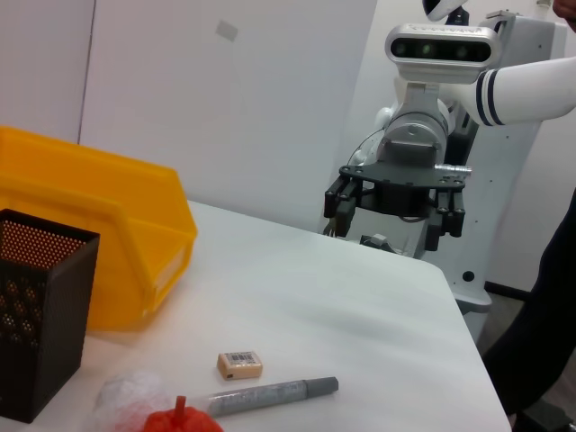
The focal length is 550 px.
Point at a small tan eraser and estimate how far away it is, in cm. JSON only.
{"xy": [235, 364], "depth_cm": 44.3}
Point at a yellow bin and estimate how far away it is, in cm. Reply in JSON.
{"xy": [139, 249], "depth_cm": 43.3}
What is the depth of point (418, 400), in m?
0.481
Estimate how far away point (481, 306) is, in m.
2.087
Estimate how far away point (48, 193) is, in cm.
42.2
